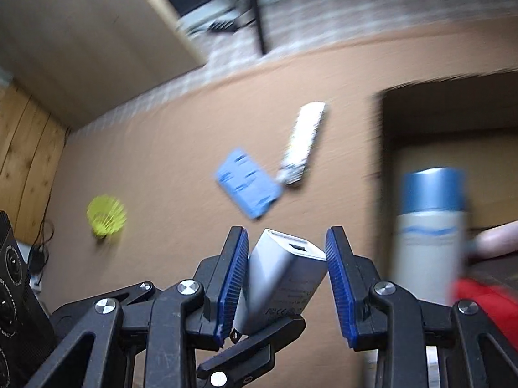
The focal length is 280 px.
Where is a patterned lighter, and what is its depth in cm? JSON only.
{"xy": [302, 142], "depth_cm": 25.7}
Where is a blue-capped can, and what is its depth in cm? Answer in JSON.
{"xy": [430, 224], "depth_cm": 15.6}
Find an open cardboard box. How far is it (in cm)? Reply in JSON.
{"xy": [475, 101], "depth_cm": 16.6}
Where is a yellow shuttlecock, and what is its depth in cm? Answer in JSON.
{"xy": [106, 215], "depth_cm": 36.5}
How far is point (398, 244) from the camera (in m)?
0.171
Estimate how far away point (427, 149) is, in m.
0.206
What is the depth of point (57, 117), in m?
0.589
